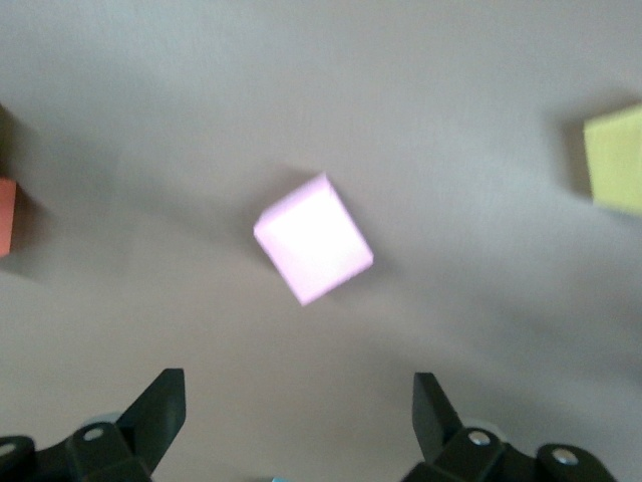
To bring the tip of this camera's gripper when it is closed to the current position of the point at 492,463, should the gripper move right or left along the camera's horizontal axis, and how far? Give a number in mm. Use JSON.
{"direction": "right", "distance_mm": 52}

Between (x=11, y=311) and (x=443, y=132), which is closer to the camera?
(x=443, y=132)

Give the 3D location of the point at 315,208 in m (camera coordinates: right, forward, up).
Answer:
(-0.006, 0.257, 0.024)

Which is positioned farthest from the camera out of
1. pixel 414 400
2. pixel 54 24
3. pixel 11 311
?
pixel 11 311

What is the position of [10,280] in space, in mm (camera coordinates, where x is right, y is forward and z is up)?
(-266, 326, -30)

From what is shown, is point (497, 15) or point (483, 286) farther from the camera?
point (483, 286)

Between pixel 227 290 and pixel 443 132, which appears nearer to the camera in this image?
pixel 443 132

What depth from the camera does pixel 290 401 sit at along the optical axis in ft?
1.179

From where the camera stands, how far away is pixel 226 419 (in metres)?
0.363

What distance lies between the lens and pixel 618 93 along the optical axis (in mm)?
298

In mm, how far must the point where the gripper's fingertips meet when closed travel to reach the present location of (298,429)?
232

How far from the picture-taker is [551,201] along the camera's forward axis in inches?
12.52

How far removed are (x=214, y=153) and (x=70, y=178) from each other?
0.117m

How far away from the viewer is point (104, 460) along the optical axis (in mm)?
91

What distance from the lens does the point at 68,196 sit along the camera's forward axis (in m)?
0.310

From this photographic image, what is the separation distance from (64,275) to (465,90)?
359 millimetres

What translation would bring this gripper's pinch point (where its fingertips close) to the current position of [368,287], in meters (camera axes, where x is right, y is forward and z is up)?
(0.048, 0.169, 0.026)

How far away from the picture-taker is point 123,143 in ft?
0.985

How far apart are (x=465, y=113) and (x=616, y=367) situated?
0.275 m

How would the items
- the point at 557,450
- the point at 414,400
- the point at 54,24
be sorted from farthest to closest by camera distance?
the point at 54,24 > the point at 414,400 > the point at 557,450

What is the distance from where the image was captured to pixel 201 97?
0.962 ft

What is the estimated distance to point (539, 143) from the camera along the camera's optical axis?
30.6 cm

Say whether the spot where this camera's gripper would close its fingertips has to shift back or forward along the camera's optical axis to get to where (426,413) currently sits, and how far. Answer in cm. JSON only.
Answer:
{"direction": "back", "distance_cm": 3.4}

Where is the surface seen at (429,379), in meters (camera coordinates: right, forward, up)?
(0.039, 0.142, -0.049)

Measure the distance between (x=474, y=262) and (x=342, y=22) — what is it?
21.6 cm

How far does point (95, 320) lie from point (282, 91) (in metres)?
0.251

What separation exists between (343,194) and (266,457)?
26.4 centimetres
